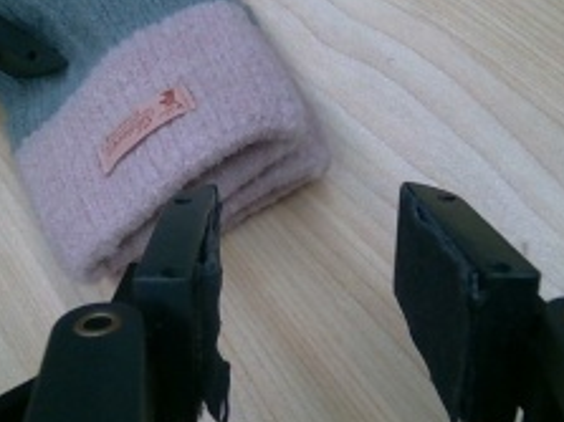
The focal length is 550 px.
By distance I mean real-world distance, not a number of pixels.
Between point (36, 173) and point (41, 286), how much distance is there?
0.037 metres

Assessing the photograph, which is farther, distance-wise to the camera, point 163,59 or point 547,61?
point 547,61

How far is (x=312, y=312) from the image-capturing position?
16.7 cm

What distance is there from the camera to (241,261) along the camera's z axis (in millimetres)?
173

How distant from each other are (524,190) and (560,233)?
0.016 m

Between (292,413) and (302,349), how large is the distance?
0.018 meters

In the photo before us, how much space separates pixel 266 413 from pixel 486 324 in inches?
4.00

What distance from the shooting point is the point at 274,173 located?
0.168 metres

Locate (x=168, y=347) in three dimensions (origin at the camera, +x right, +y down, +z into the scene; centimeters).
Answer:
(-1.5, 1.8, 7.4)

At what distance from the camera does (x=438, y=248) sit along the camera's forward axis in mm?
83

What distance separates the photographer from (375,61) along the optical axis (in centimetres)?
19.1

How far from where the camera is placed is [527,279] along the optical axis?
2.80 inches

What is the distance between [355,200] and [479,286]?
0.105 m

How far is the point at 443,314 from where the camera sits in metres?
0.082

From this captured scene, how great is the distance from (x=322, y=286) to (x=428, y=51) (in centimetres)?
9.0

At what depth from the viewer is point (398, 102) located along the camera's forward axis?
0.608 feet

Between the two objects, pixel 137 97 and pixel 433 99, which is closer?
pixel 137 97

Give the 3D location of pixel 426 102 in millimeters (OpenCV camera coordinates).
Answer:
(48, -36, 184)

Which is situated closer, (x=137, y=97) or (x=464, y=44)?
(x=137, y=97)

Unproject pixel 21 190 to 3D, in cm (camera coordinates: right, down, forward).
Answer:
(-9.0, -0.7, 18.7)

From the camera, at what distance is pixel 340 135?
183mm
